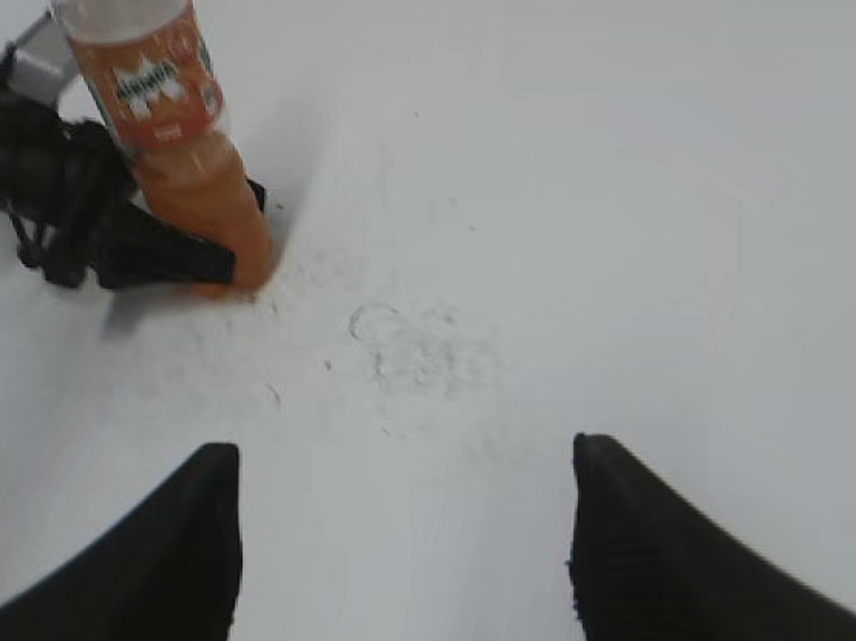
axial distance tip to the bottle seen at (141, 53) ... 26.8cm.
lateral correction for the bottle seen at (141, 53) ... Left.
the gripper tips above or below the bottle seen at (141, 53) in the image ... Below.
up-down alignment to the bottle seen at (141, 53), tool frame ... Up: 4.9cm.
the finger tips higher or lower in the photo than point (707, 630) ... Higher.
